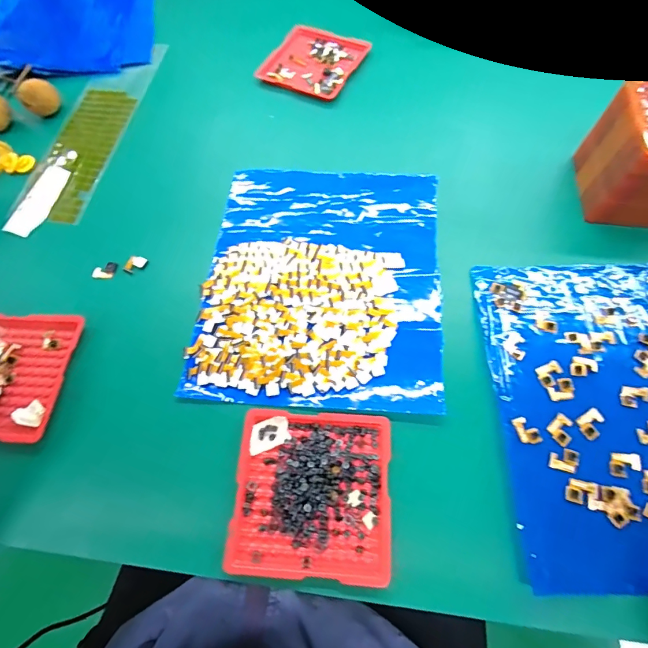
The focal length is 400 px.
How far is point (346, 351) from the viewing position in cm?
30.6

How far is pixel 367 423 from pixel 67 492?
8.18 inches

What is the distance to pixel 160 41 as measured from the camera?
0.49 meters

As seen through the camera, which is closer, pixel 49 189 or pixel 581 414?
pixel 581 414

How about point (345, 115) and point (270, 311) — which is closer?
point (270, 311)

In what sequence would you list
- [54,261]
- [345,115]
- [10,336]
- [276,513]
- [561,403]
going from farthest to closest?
[345,115]
[54,261]
[10,336]
[561,403]
[276,513]

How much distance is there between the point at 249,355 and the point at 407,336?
123mm

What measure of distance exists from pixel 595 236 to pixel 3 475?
1.680 feet

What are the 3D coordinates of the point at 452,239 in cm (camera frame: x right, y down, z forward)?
(11.2, -7.3, 34.8)

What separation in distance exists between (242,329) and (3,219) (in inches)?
10.73

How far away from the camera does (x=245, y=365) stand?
30.2 cm

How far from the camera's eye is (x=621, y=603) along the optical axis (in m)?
0.23

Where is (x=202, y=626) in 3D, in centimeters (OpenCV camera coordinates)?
(-9.1, 22.6, 29.8)

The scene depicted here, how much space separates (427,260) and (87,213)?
32.2 cm

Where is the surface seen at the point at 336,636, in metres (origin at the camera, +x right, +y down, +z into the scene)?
(0.009, 0.239, 0.306)

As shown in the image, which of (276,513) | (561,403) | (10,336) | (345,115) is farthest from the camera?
(345,115)

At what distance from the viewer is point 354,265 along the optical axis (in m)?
0.34

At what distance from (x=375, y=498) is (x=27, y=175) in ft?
1.49

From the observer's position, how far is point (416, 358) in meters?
0.30

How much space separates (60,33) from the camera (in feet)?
1.66

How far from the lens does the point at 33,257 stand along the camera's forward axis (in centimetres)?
37.8

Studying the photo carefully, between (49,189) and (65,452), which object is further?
(49,189)

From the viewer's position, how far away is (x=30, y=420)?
0.29m
